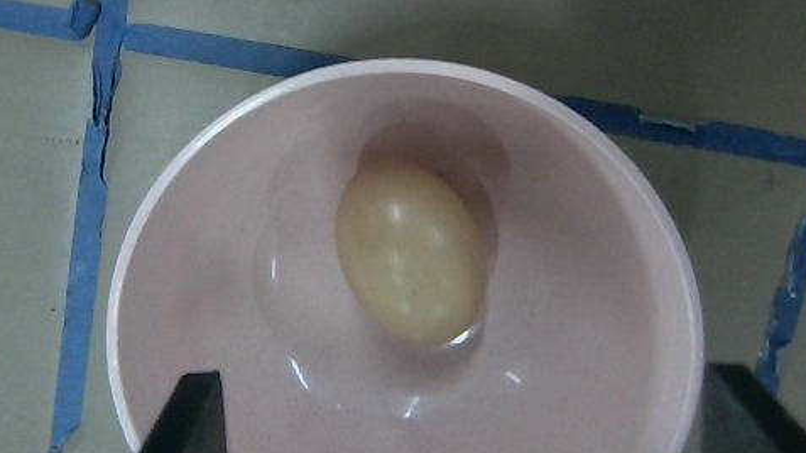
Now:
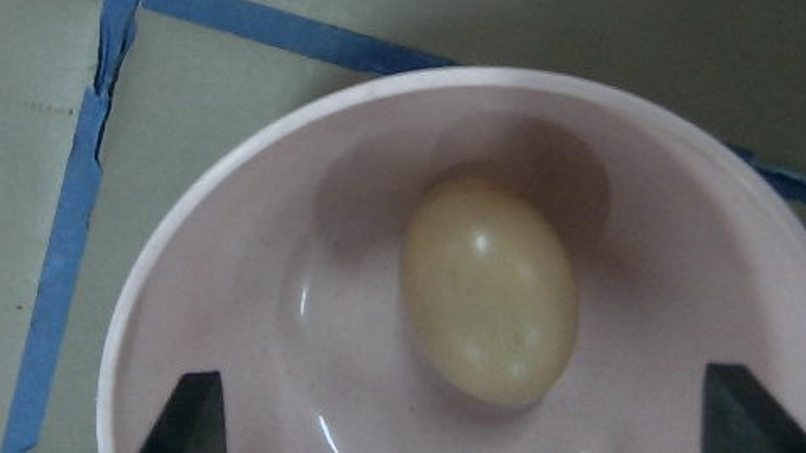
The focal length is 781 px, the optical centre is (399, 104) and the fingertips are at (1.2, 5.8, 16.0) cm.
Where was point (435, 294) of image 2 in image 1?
[368, 259]
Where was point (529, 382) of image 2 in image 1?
[450, 323]
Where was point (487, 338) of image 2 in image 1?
[411, 292]
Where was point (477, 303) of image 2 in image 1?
[400, 263]
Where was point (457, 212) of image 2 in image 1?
[377, 188]
